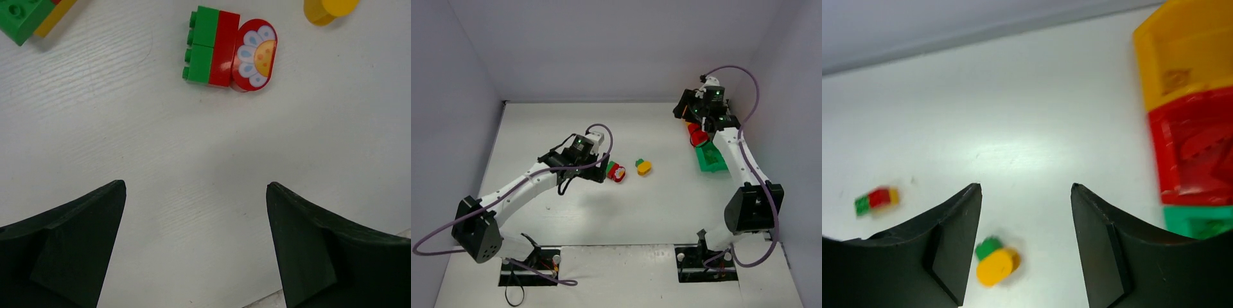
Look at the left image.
Q1. How far apart are the fingertips and the green-on-yellow brick located at (x=25, y=16)? I need it in inches. Write numbers in words.
A1. seven inches

